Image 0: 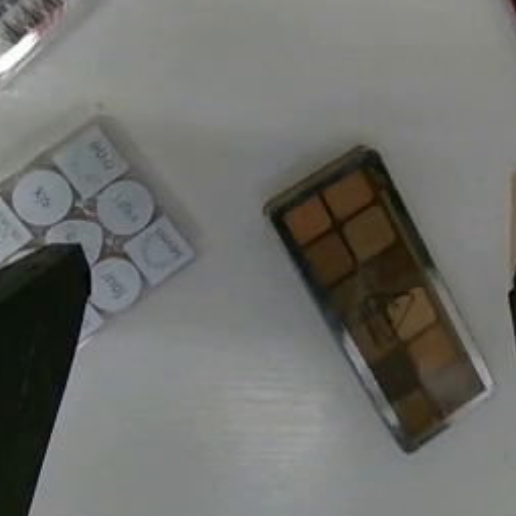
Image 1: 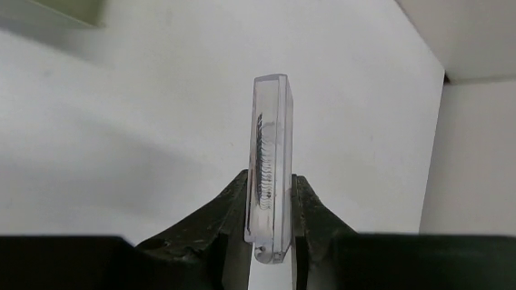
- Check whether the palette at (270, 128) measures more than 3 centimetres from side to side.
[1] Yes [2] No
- [2]
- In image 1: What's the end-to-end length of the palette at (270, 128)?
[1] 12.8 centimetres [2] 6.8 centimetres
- [2]
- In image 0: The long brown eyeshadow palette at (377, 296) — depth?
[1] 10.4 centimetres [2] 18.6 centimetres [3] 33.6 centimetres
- [3]
